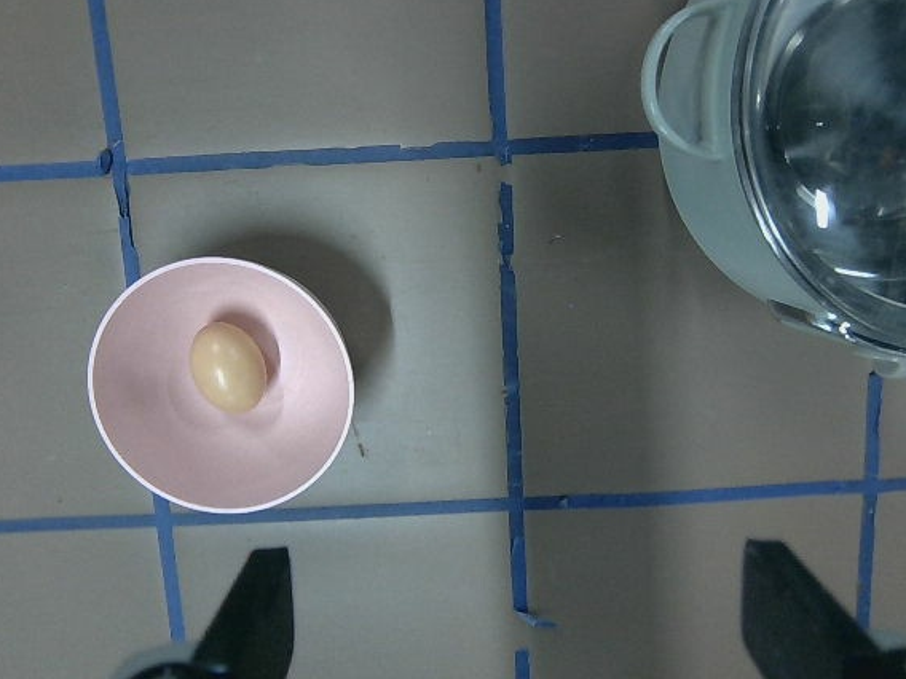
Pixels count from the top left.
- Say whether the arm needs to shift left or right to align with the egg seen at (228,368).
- I'd say left.
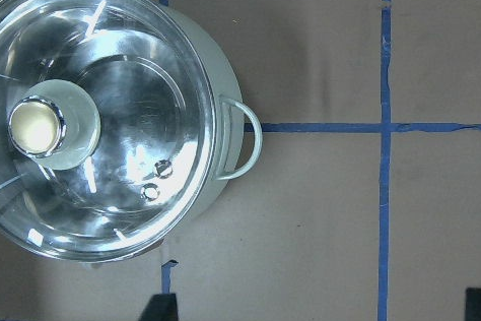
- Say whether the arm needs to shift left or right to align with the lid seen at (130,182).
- I'd say left.
